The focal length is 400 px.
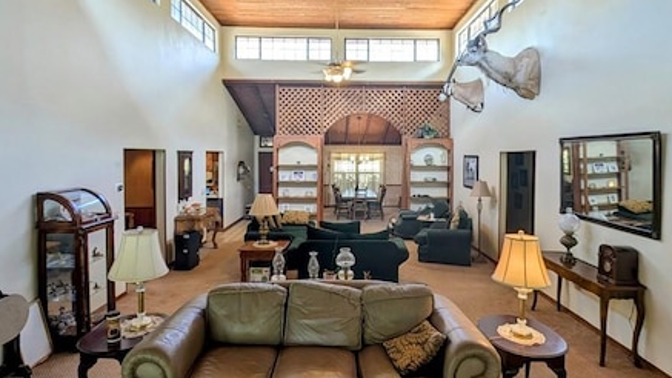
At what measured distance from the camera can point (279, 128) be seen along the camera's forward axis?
9.74m

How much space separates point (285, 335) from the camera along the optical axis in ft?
9.53

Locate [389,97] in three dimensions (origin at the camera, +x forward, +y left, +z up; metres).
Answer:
(9.69, -1.35, 2.29)

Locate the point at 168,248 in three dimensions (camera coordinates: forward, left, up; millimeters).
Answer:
(6655, 2709, -941)

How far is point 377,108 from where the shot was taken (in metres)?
9.72

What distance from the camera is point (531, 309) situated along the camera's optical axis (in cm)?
474

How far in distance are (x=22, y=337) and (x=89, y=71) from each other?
2.63 meters

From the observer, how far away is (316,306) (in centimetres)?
291

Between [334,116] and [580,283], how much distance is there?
23.0 ft

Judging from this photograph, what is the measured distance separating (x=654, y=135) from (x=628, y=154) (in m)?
0.34

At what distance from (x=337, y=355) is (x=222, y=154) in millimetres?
7584

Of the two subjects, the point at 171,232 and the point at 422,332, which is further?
the point at 171,232

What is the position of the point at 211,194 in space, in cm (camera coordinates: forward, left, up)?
(908, 278, -9)

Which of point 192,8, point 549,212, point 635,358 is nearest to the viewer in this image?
point 635,358

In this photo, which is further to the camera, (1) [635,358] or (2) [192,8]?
(2) [192,8]

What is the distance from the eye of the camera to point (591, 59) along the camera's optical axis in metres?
3.93

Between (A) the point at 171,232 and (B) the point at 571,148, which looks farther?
(A) the point at 171,232

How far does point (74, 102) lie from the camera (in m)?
4.09

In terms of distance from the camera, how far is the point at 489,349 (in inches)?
90.7

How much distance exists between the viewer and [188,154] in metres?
7.46

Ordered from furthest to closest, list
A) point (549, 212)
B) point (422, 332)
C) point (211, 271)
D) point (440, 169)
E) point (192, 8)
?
point (440, 169) → point (192, 8) → point (211, 271) → point (549, 212) → point (422, 332)

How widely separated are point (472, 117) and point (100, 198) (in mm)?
6500

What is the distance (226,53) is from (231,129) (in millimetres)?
1980
